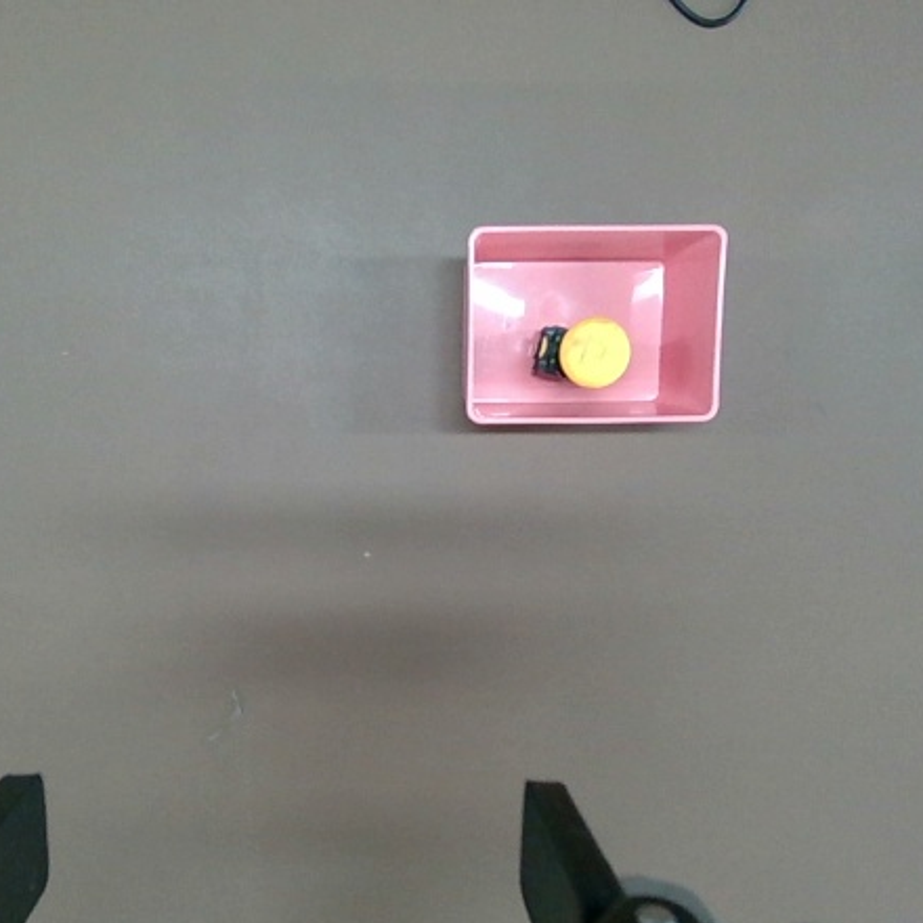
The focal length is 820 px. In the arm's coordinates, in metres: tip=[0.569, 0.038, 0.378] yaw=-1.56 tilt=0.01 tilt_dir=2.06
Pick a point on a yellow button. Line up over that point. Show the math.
Yellow button: pixel (594, 355)
Where the gripper would land: (329, 527)
Error right in the picture ≈ 0.149 m
Error up in the picture ≈ 0.104 m
Picture right, in the arm's axes = (cos(yaw), sin(yaw)) = (cos(-1.56), sin(-1.56)) = (0.011, -1.000)
Picture up, in the arm's axes = (-sin(yaw), cos(yaw)) = (1.000, 0.011)
Move = error right × picture right + error up × picture up = 0.149 × (0.011, -1.000) + 0.104 × (1.000, 0.011) = (0.106, -0.148) m
Target = tip + move = (0.569, 0.038) + (0.106, -0.148) = (0.675, -0.110) m
Length of the move = √(0.106² + (-0.148)²) = 0.182 m
Lined up to begin with (within 0.02 m)? 0.182 ≥ 0.02, so no
